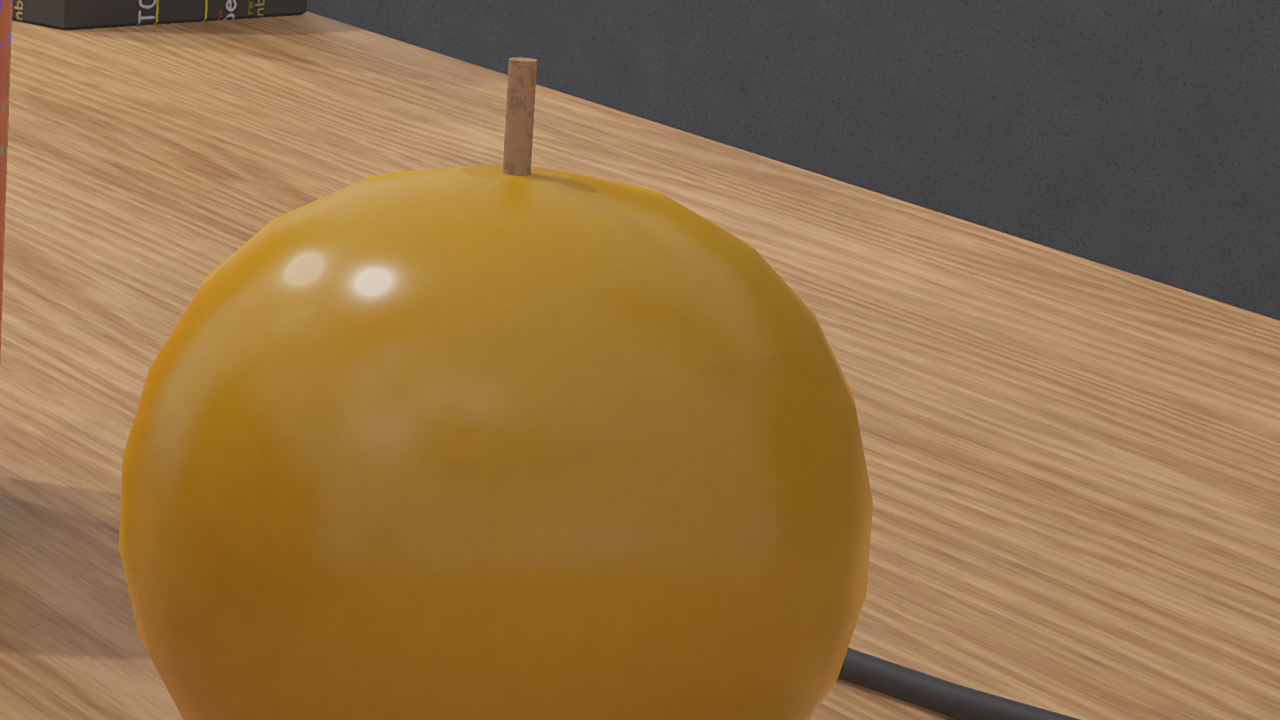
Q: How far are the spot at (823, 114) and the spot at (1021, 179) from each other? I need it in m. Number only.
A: 0.224
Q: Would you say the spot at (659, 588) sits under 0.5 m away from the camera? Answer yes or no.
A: yes
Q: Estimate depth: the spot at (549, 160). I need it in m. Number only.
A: 0.819
